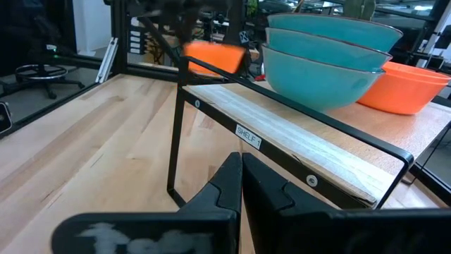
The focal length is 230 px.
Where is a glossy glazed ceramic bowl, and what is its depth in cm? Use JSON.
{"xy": [325, 85], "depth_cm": 19.1}
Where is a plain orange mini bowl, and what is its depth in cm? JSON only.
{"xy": [409, 85], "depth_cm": 26.7}
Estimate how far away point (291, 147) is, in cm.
16.4
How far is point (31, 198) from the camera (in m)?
0.263
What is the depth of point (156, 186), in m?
0.315
